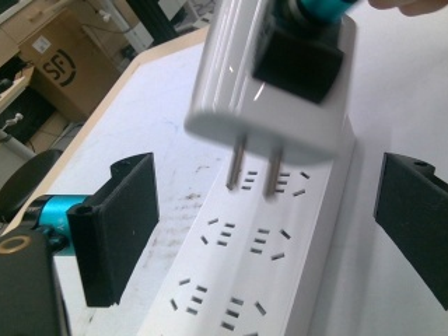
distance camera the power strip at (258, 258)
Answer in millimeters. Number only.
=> 174
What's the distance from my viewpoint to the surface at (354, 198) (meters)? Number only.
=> 0.202
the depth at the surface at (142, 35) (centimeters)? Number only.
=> 262.3
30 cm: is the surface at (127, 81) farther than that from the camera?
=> Yes
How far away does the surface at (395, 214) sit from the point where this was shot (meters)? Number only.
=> 0.095
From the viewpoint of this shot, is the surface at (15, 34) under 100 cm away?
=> No
